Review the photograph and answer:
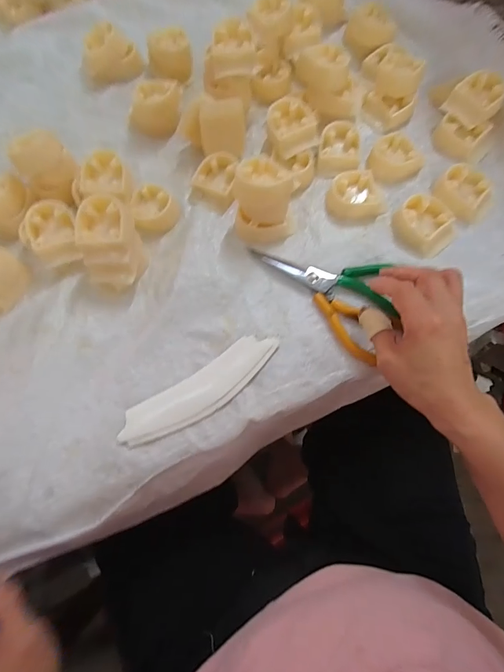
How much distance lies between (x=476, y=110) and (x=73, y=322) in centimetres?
48.3

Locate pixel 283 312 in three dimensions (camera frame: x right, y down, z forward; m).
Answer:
(0.031, -0.023, 0.361)

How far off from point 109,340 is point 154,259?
3.87 inches

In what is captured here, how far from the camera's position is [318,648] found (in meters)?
0.263

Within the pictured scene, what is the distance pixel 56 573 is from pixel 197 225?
39.04 inches

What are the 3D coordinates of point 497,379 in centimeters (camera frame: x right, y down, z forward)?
(68.5, 12.0, 102.1)

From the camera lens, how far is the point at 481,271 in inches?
14.47

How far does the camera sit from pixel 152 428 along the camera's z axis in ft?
1.070

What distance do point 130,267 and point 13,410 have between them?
0.166 m

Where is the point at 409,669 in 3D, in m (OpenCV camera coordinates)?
(0.098, 0.208, 0.228)

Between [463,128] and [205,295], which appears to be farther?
[463,128]

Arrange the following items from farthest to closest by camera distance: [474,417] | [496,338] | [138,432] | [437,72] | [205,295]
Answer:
[496,338] > [437,72] > [205,295] > [138,432] > [474,417]

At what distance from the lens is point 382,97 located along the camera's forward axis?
432mm

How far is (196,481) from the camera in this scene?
0.359 m

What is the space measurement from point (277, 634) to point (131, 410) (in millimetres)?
214

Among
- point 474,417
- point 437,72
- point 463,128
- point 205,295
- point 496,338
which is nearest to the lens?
point 474,417

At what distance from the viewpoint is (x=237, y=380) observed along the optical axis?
33.9cm

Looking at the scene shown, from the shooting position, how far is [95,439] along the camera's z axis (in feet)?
1.068

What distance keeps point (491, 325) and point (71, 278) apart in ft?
1.393

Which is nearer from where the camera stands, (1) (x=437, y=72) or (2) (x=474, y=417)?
(2) (x=474, y=417)

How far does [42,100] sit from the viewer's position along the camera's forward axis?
0.480 metres

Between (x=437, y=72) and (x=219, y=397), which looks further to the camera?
(x=437, y=72)

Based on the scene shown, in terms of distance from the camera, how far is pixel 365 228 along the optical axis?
39.2cm
